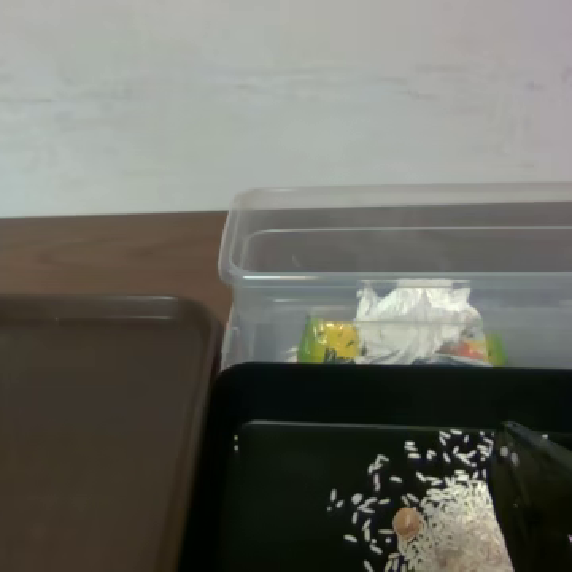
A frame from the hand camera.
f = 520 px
1. fingertips—the black tray @ (304, 420) distance?
a. 23.7 centimeters
b. 12.6 centimeters
c. 6.7 centimeters
a
2. Check: the brown tray @ (72, 374) lies to the left of the end effector?
a. Yes
b. No
a
3. Along the gripper's forward direction, how far do the fingertips have left to the brown tray @ (72, 374)?
a. 12.9 centimeters
b. 24.1 centimeters
b
